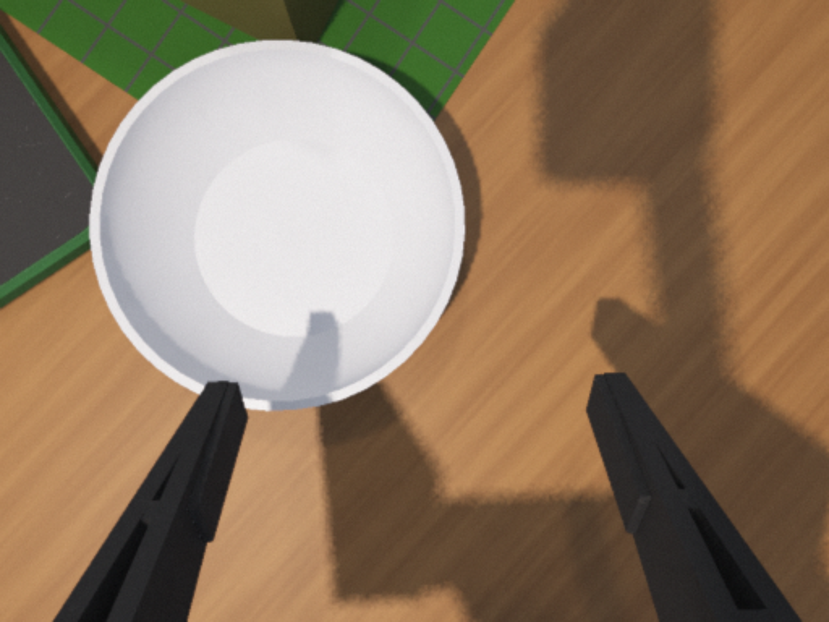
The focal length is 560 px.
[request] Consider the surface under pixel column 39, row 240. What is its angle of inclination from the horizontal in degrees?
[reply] 0 degrees.
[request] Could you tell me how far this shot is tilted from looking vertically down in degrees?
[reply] 2 degrees.
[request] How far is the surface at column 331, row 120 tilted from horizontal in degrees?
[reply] 44 degrees.
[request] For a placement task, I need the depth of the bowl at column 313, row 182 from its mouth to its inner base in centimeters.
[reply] 1.9 cm.
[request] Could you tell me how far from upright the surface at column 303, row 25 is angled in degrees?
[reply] 0 degrees.
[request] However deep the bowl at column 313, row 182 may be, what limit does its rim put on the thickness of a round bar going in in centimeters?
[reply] 8.1 cm.
